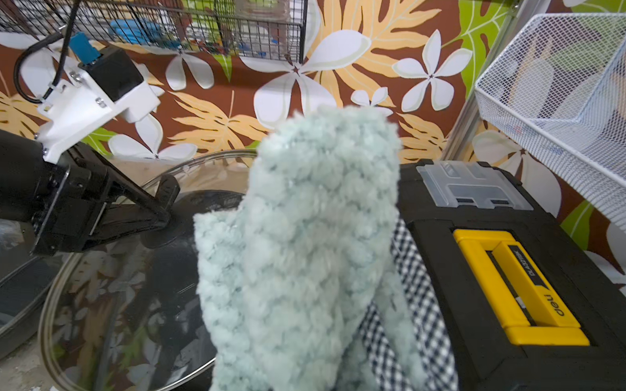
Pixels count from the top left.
[request] How far is the surface at [590, 8] from the surface at [546, 102]?
[reply] Looks like 116 mm.
[request] which is deeper the surface at [460, 269] or the surface at [164, 56]
[reply] The surface at [164, 56] is further away.
[request] Tell me how far into the scene the surface at [121, 106] sits, measured from the camera.
[reply] That's 202 mm.
[request] Say whether the surface at [546, 102] sits closer to the lens than the surface at [461, 281] does. True or false?
[reply] false
[request] Which is the more distant of the surface at [590, 8] and the surface at [557, 349]?
[reply] Probably the surface at [590, 8].
